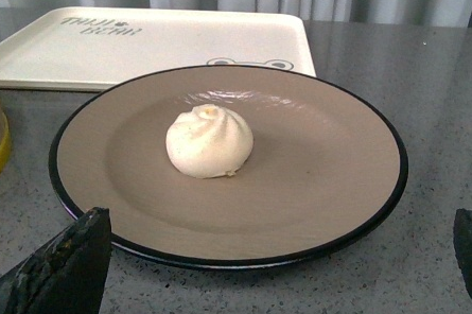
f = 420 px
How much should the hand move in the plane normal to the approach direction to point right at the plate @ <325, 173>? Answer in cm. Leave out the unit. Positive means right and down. [4.8, 9.7]
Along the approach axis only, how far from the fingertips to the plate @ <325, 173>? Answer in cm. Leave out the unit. 15.0
